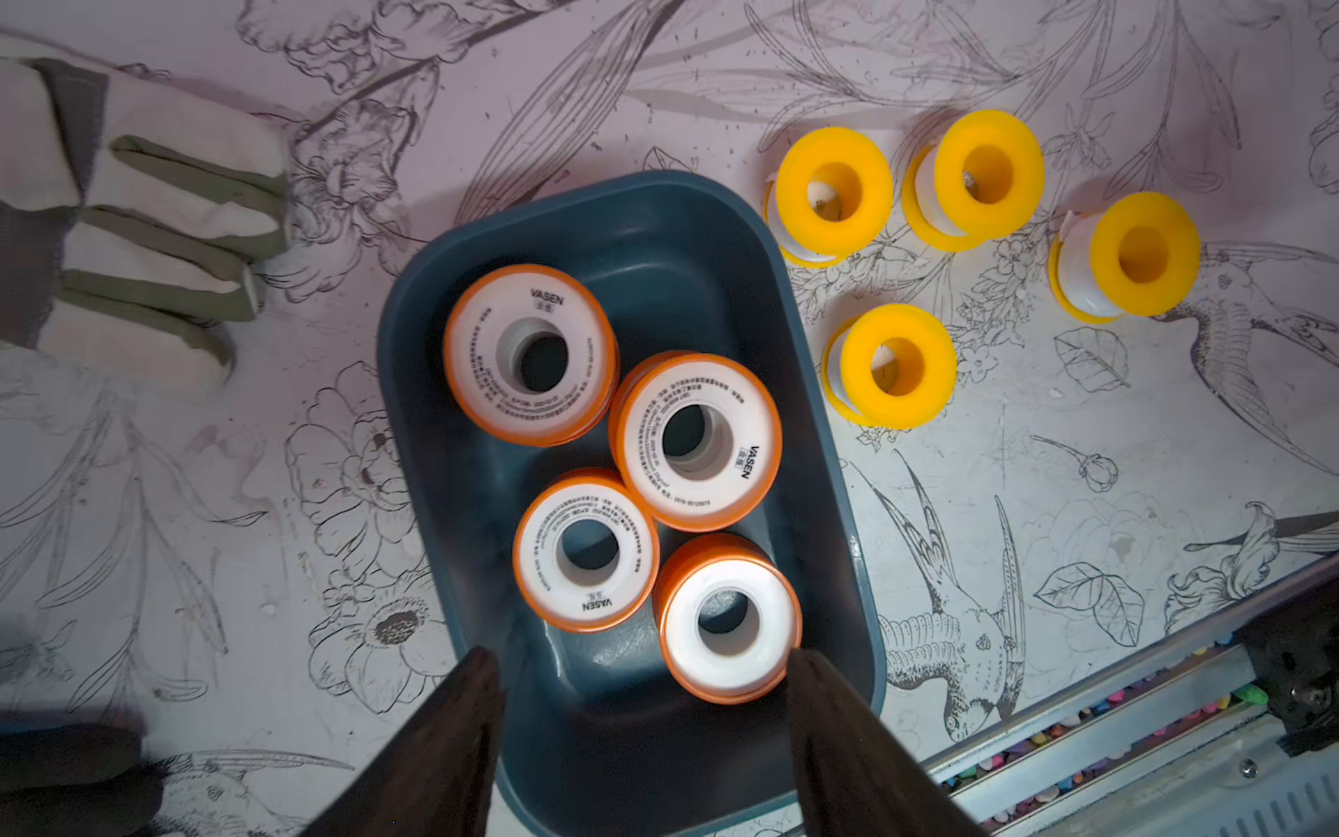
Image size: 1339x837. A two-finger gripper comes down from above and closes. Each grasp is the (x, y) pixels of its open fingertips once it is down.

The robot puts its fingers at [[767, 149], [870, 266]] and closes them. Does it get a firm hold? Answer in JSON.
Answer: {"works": true}

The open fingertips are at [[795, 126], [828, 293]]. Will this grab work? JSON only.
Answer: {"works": true}

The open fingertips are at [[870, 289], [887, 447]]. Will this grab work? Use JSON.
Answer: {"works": true}

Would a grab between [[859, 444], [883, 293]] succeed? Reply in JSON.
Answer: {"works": true}

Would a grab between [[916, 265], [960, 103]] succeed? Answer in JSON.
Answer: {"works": true}

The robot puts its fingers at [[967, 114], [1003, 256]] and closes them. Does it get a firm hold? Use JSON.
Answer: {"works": true}

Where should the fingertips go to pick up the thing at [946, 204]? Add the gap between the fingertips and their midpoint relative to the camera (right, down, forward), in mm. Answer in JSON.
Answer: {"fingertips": [[925, 121], [999, 261]], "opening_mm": 81, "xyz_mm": [168, -110, 252]}

